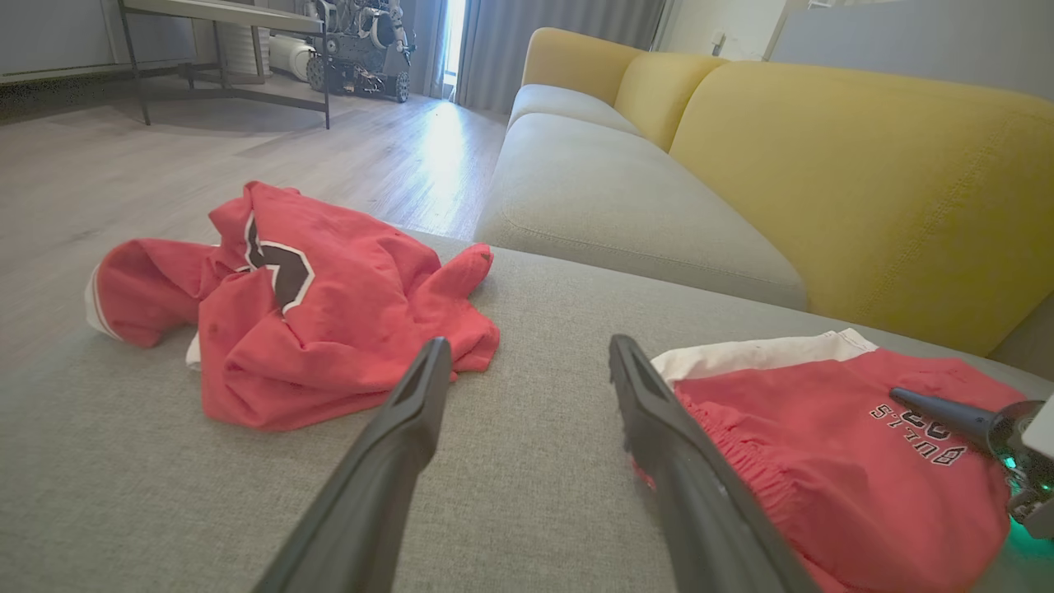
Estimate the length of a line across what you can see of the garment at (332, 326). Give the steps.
Actual size ≈ 22.3 cm
Endpoints: (102, 260), (483, 370)
Size in pixels = sqrt((483 - 102)^2 + (370 - 260)^2) = 397 px
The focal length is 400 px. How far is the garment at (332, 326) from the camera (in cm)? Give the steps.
Distance from the camera = focal length * actual size / size in pixels = 400 * 22.3 / 397 = 22.5 cm
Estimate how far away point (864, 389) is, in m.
0.304
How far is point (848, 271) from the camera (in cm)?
64.6
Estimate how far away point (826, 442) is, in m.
0.246
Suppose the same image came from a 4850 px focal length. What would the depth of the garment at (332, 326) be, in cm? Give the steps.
Distance from the camera = focal length * actual size / size in pixels = 4850 * 22.3 / 397 = 272.4 cm
